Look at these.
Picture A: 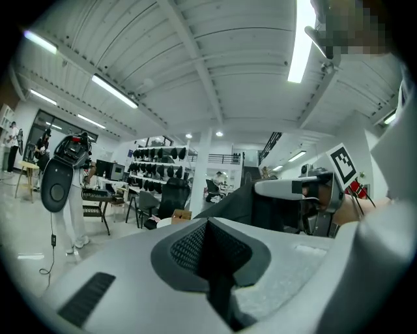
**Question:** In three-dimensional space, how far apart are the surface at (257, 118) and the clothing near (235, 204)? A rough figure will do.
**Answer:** ~2.8 metres

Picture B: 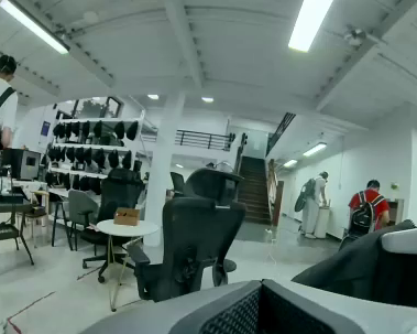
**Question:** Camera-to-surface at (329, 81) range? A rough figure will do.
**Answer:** Somewhere near 1.9 metres.

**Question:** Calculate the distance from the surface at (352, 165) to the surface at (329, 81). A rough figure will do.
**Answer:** 1.9 metres

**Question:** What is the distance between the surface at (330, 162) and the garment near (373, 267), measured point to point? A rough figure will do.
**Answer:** 4.6 metres

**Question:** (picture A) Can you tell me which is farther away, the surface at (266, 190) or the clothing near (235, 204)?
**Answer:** The clothing near (235, 204).

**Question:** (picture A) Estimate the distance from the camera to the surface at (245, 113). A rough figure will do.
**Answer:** I'd estimate 2.2 metres.

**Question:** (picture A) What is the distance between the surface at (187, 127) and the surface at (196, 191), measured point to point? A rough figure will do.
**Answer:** My estimate is 1.9 metres.

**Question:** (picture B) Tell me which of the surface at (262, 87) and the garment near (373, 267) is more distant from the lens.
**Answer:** It would be the surface at (262, 87).

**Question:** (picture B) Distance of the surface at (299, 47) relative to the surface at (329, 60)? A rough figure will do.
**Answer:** Around 0.8 metres, point to point.

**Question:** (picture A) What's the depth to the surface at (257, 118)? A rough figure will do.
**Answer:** Close to 2.2 metres.

